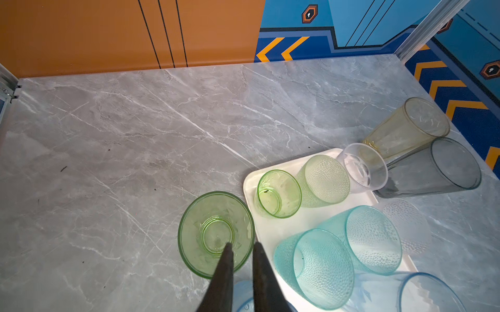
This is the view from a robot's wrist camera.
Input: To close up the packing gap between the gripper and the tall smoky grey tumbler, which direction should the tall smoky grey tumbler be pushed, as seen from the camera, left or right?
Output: left
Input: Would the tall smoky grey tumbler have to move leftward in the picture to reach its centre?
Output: yes
